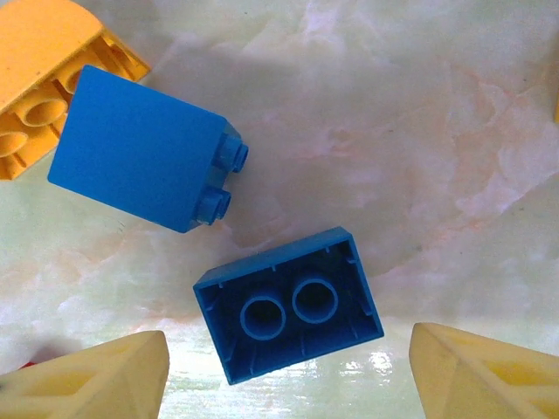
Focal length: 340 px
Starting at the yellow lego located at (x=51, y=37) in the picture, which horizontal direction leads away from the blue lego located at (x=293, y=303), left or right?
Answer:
Left.
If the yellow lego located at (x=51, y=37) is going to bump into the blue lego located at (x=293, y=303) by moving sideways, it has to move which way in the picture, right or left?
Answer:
Right.
